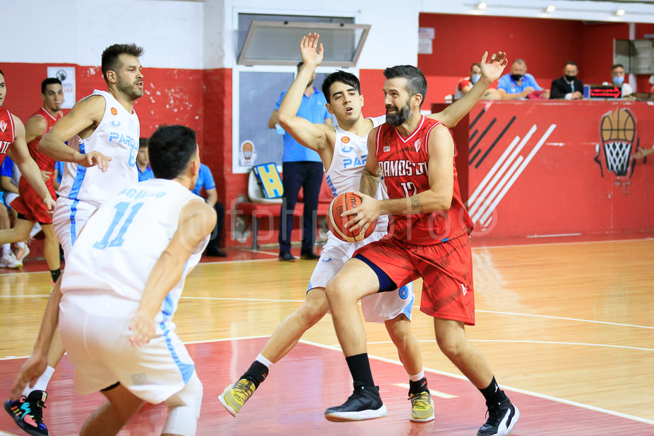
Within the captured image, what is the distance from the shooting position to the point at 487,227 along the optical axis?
22.6m

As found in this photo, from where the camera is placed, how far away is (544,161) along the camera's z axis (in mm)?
22960

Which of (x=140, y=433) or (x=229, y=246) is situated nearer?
(x=140, y=433)

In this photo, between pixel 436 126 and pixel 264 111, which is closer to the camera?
pixel 436 126

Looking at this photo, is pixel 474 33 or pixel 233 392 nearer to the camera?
pixel 233 392

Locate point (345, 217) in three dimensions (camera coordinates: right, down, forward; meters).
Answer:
(0.09, 0.00, 7.54)

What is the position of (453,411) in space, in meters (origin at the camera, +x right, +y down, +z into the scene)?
(0.65, 0.99, 8.09)

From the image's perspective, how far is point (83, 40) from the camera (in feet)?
62.3

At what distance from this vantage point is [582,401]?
8.36 meters

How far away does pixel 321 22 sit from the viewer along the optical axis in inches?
823

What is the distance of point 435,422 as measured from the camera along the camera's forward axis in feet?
25.4

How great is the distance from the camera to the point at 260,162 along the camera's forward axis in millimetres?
20542

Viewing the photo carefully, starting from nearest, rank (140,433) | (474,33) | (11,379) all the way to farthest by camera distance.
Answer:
1. (140,433)
2. (11,379)
3. (474,33)

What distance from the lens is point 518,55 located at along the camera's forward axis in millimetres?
34044

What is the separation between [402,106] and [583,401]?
6.34 ft

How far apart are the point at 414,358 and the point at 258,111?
12.7m

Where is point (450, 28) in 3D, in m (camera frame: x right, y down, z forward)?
(2.56, -3.94, 32.77)

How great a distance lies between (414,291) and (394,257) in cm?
760

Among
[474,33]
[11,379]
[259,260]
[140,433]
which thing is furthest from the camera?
[474,33]

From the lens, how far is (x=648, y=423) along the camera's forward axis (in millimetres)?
7656

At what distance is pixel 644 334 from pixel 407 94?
14.9 ft

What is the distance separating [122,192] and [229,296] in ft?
28.1

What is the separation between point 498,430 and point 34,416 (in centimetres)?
212
